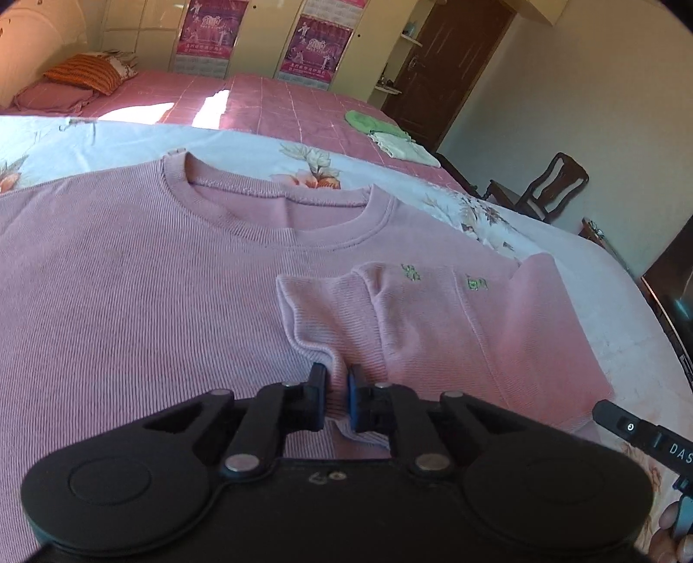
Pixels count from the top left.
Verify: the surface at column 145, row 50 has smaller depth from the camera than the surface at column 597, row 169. Yes
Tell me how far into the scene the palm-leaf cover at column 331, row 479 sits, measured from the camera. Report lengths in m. Not in the image
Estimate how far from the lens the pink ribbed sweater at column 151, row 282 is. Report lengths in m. 0.15
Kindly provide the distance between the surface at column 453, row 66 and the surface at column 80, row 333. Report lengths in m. 3.40
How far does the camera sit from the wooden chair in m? 2.08
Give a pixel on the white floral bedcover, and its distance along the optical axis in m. column 541, row 243, 0.42 meters
